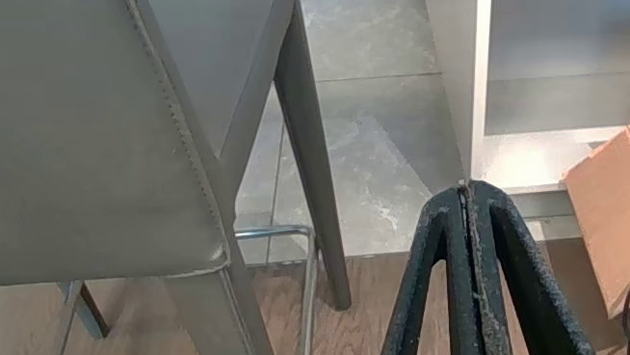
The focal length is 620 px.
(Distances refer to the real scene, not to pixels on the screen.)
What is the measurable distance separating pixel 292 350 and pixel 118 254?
0.628m

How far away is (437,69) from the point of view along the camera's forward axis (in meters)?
1.501

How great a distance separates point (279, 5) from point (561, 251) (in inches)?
27.07

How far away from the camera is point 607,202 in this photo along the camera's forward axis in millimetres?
835

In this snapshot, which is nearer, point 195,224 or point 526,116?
point 195,224

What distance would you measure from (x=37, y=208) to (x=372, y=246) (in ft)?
2.601

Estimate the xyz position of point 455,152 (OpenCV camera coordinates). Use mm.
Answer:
(286, -50, 1246)

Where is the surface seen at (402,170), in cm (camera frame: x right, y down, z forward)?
(17.4, -1.4, 122.6)

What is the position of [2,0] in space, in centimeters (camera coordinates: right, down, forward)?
(-11.7, -6.7, 26.3)

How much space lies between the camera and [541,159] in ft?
3.321

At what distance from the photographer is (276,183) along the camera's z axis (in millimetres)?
1249

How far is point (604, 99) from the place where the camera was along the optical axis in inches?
44.63

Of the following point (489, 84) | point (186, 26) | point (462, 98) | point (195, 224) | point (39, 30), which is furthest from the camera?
point (489, 84)

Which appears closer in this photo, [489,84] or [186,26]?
[186,26]

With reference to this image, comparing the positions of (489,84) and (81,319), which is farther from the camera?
(489,84)

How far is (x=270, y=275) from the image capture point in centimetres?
106.2

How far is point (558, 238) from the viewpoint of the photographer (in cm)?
102.4

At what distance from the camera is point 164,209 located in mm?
329

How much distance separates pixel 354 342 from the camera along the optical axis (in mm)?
927

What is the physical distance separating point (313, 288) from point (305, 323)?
64 mm

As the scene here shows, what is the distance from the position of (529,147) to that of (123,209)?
2.797ft

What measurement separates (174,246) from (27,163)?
79mm

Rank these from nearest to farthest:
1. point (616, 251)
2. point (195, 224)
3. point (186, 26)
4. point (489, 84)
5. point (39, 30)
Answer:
point (39, 30)
point (195, 224)
point (186, 26)
point (616, 251)
point (489, 84)
